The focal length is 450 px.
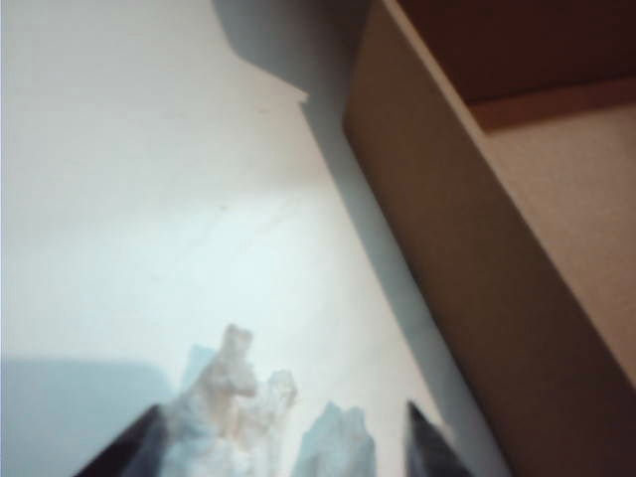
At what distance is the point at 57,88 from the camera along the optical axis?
0.562 ft

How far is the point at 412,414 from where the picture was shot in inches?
3.58

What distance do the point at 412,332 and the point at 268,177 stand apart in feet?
0.253

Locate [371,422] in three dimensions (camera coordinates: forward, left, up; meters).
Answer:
(0.135, -0.013, -0.055)

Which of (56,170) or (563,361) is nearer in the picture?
(563,361)

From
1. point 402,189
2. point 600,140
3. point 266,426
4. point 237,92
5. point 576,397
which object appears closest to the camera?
point 576,397

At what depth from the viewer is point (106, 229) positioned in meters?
0.149

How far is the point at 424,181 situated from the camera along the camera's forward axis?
14.0 cm

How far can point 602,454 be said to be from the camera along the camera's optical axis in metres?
0.100

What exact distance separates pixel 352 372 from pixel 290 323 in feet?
0.081

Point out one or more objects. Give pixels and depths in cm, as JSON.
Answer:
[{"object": "box wall", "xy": [477, 249], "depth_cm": 12.3}]

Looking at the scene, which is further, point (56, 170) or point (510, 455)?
point (56, 170)

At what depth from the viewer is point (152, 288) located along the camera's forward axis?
0.466ft

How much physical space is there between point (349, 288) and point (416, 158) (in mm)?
49

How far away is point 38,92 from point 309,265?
0.121 meters

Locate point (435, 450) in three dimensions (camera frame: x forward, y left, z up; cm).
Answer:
(8.2, -2.0, -3.8)

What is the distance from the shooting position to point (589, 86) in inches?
9.05

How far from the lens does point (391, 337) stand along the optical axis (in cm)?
14.9
